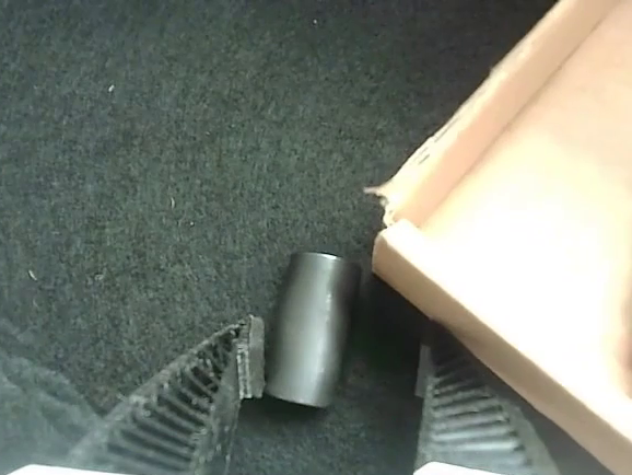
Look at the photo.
So how long's the dark sleeve in cm? No need to be exact.
=> About 4 cm.
Camera-to-dark sleeve range in cm? No need to be exact.
=> Somewhere near 12 cm.
The dark sleeve width in cm? No need to be exact.
=> Somewhere near 2 cm.
